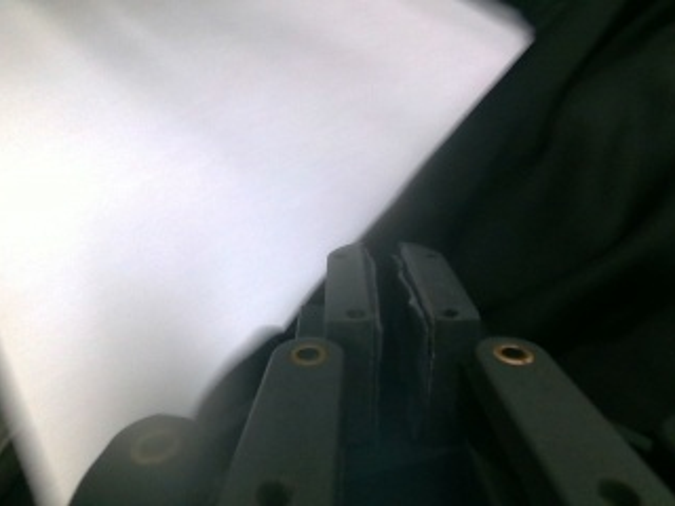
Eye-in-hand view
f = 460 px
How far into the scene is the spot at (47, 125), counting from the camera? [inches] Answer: ~6.3in
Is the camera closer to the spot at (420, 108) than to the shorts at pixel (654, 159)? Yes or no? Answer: No
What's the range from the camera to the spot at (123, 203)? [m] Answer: ~0.144m
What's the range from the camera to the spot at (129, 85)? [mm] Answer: ~168mm
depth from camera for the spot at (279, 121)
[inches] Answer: ~6.1in
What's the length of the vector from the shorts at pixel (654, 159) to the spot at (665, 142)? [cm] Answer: ~0.8cm
